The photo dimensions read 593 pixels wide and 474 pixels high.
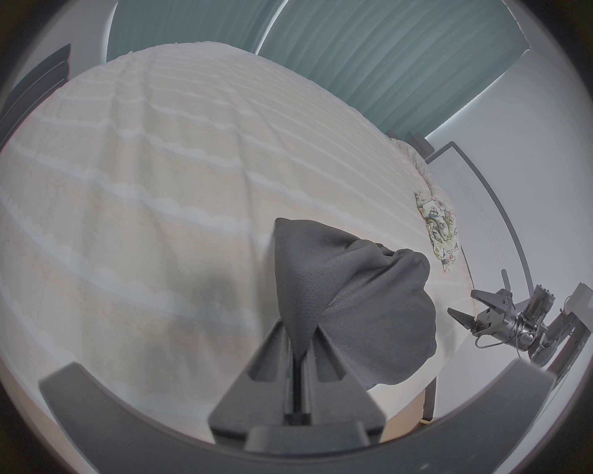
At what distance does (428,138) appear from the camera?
126.7 centimetres

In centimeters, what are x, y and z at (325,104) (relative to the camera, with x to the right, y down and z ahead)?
(12.8, -56.4, 55.6)

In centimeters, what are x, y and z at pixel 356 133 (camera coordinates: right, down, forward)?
(24.0, -40.7, 54.1)

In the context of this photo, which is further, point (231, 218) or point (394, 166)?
point (394, 166)

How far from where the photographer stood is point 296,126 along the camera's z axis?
301 mm

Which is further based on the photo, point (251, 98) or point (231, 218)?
point (251, 98)

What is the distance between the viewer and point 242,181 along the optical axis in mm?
169

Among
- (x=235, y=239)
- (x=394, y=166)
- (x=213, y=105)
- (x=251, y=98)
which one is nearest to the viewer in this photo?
(x=235, y=239)

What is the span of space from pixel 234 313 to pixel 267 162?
18.6 centimetres

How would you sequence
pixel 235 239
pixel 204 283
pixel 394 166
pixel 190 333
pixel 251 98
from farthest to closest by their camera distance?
pixel 394 166, pixel 251 98, pixel 235 239, pixel 204 283, pixel 190 333

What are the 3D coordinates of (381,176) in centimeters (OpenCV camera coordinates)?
(26.4, -18.7, 43.9)

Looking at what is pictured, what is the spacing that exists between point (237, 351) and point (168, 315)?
5.6 cm

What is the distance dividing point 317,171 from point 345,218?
0.092 metres

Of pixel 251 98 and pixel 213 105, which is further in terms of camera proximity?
pixel 251 98

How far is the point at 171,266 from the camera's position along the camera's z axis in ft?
0.335

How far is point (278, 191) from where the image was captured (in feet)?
0.628

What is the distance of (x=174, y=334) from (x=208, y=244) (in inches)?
2.92

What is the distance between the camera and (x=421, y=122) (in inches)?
47.21

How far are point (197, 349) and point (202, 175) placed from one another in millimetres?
157

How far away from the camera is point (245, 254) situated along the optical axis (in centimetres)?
13.7

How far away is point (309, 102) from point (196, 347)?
663 millimetres

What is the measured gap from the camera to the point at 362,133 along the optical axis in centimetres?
59.8

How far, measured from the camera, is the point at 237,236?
14.0 centimetres
